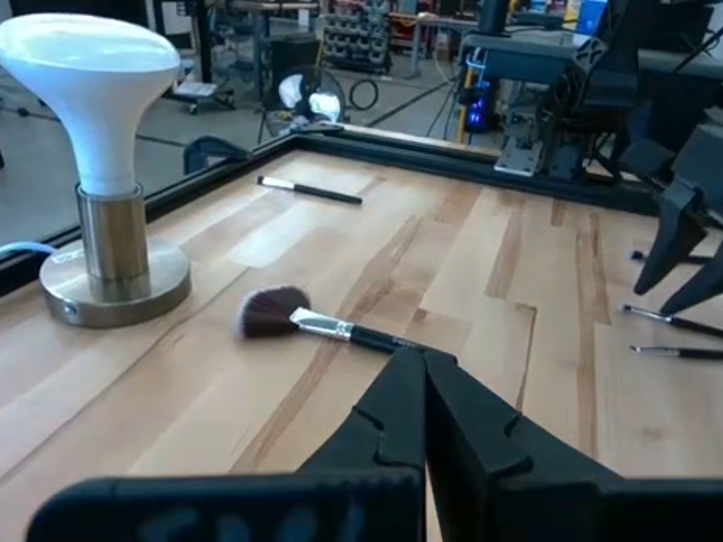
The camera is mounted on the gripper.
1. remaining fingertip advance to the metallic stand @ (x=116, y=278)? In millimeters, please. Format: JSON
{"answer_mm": 227}
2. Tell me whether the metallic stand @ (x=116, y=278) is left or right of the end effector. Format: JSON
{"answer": "left"}
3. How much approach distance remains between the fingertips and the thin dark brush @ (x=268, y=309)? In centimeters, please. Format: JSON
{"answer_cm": 22.1}
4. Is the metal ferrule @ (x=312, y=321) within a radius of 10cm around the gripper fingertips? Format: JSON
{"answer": false}
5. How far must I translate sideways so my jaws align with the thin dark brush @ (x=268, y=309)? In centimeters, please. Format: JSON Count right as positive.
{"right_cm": -8.8}
